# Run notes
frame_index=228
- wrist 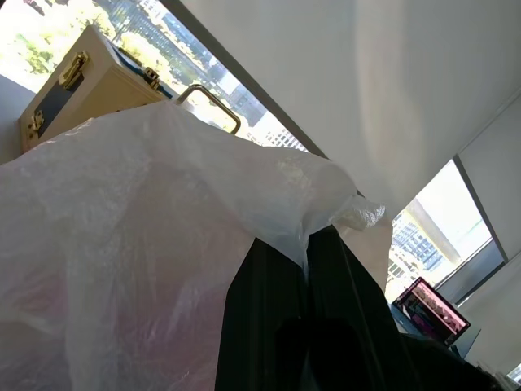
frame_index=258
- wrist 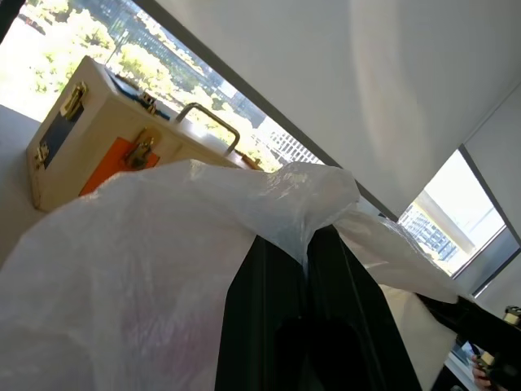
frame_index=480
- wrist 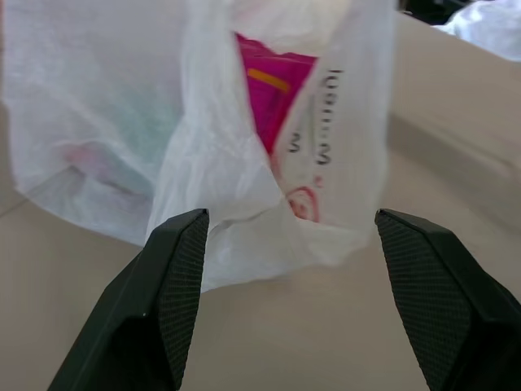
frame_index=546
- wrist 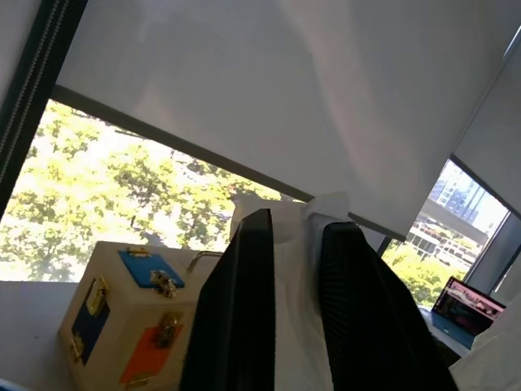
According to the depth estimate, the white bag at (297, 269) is 89 mm from the camera.
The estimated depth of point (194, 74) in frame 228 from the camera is 803 mm.
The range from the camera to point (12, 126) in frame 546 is 486 mm.
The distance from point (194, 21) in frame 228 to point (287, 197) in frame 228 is 735 mm.
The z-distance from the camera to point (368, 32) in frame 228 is 872 mm.
